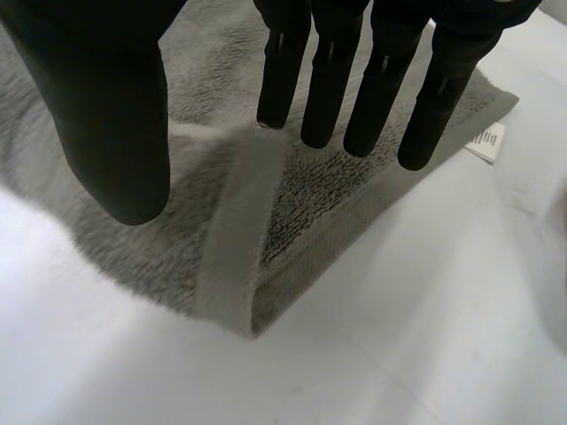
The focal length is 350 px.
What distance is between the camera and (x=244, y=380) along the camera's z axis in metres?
0.142

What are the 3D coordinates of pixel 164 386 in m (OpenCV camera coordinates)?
(-0.045, 0.069, 0.134)

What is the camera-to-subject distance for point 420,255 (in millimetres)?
193

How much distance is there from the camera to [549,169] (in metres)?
0.262

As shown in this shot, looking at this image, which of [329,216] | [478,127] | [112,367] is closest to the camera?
[112,367]

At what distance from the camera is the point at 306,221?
18.4 centimetres

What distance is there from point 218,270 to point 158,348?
0.040 metres

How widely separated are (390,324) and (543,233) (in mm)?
136

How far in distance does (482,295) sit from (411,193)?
0.226 feet

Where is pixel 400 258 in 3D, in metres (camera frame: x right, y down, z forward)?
(0.065, 0.026, 0.189)

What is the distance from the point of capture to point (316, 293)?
16.8 centimetres

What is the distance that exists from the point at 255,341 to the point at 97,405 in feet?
0.208

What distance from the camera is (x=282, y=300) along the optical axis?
16.1 cm

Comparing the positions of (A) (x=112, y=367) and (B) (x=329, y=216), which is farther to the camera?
(B) (x=329, y=216)

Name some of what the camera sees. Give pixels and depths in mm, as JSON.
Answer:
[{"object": "small white label", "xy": [486, 142], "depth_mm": 260}]

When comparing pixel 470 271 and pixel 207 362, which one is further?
pixel 470 271

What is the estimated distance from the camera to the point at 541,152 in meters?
0.272

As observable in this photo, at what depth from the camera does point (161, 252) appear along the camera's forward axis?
15.7 centimetres
